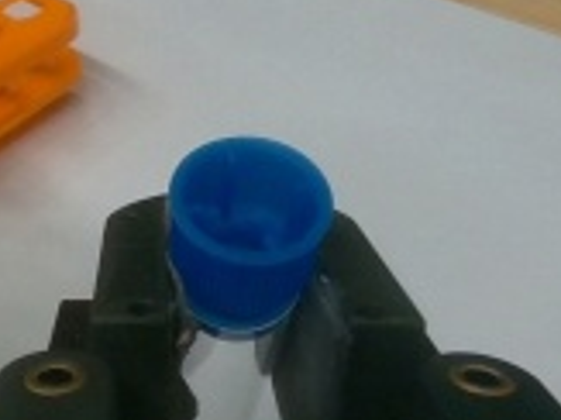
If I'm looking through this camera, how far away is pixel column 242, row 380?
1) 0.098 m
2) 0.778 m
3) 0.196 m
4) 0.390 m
1

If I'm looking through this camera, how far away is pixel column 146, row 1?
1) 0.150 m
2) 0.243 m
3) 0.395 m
3

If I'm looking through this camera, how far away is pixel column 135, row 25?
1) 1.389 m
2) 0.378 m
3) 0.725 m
2

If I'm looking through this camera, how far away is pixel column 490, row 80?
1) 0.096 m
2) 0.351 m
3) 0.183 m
2

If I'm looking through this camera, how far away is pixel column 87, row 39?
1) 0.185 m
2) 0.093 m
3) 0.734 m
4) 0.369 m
4

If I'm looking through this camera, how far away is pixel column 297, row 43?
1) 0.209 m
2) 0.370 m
2

